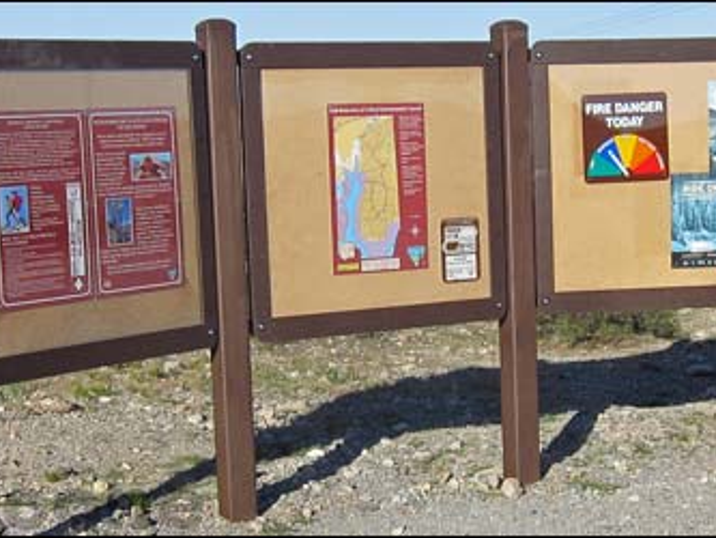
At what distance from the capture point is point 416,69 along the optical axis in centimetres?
744

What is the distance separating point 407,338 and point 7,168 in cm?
736

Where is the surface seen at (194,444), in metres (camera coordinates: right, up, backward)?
(-0.81, -0.88, -9.30)

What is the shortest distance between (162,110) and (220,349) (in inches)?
37.9

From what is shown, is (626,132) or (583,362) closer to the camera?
(626,132)

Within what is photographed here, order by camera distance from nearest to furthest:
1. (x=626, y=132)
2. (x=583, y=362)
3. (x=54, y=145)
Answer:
(x=54, y=145) → (x=626, y=132) → (x=583, y=362)

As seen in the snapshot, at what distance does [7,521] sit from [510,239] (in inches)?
91.9

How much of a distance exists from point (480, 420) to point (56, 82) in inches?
164

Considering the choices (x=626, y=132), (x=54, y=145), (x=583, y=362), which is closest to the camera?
(x=54, y=145)

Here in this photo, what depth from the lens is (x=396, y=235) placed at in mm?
7510

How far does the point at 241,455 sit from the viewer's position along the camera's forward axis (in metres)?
7.24

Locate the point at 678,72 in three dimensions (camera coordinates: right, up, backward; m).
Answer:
(1.37, 0.84, -7.84)

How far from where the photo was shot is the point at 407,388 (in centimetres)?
1127

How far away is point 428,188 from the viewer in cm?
755

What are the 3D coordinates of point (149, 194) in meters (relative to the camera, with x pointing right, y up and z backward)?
(-0.76, 0.27, -6.84)

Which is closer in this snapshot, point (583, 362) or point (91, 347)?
point (91, 347)

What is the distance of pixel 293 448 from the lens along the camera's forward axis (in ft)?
29.9

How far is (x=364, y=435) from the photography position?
9410mm

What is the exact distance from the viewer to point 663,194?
7922 mm

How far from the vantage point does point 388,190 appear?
7.47 meters

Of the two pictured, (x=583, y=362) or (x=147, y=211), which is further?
(x=583, y=362)

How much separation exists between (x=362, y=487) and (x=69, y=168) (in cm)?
221

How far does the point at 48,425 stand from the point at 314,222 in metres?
3.04
